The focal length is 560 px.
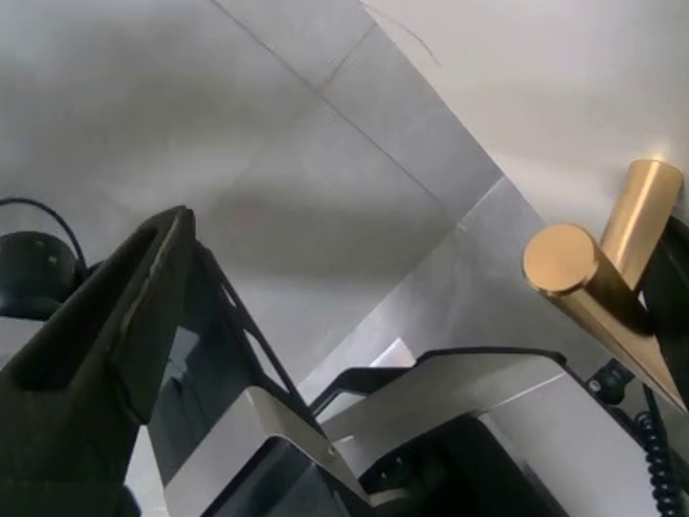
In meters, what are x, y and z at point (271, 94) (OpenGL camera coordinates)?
(-0.098, 0.224, -0.755)

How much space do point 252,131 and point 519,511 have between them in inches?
23.28

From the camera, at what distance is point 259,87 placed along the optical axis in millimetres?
741

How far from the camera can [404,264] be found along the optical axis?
3.578 feet

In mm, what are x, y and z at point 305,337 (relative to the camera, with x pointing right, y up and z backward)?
(-76, -156, -1116)

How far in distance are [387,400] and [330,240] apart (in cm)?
32.1

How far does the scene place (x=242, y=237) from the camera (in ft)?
2.915

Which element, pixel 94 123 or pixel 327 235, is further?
pixel 327 235

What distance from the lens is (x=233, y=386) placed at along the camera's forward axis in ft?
1.693

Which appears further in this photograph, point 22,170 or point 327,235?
point 327,235

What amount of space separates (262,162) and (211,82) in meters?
0.145

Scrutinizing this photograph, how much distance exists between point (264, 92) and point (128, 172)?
0.678 feet

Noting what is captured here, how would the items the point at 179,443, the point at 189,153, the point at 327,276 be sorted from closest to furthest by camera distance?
the point at 179,443 < the point at 189,153 < the point at 327,276

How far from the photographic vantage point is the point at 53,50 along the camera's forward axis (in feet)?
1.988

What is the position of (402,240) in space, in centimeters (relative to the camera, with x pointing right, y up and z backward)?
(11.0, 3.4, -104.3)

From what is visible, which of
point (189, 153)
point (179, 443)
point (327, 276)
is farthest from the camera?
point (327, 276)

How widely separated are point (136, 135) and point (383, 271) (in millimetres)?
535

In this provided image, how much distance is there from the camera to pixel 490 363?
0.706m

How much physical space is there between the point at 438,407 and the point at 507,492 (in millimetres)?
128

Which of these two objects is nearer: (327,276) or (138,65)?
(138,65)

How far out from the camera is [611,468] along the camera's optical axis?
24.23 inches

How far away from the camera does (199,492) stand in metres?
0.485

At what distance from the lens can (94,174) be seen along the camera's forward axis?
71.6 cm
